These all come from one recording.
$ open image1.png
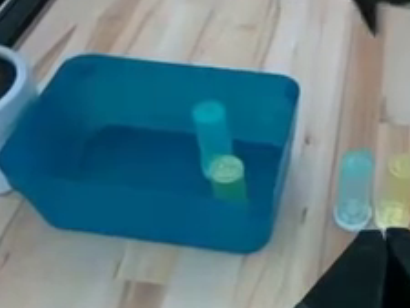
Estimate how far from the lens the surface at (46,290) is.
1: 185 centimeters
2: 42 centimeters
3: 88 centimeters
2
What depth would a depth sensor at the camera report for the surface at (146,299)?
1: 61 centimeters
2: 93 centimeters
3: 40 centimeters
3
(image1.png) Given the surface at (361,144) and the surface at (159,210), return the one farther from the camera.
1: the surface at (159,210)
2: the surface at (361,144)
2
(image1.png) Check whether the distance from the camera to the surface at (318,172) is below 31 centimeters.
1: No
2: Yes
1
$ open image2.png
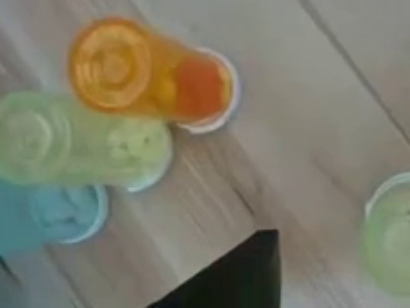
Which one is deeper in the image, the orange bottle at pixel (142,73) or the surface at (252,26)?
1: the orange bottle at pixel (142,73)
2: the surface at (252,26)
2
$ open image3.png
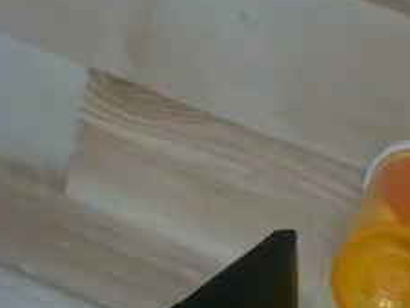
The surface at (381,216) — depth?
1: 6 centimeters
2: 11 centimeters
2
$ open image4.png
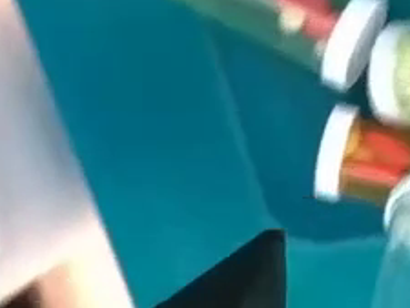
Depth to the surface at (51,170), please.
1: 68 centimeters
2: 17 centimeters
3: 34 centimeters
2
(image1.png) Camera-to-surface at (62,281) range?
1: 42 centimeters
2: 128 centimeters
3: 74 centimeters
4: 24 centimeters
1
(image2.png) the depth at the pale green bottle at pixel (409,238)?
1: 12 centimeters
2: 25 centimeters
1
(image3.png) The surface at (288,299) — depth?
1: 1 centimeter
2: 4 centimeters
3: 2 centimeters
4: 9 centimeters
4
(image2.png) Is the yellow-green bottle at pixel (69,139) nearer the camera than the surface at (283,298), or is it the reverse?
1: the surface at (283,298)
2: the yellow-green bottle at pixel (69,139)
2
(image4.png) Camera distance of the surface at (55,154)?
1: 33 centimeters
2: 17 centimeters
2
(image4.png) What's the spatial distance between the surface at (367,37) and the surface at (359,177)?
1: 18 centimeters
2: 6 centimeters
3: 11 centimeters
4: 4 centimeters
4
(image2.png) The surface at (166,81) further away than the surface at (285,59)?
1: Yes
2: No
2
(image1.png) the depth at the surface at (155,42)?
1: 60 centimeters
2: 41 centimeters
1
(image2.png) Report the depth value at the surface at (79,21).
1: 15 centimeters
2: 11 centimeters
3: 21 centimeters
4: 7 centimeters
3
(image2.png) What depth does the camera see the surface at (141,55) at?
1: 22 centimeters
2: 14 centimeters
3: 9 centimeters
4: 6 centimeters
2
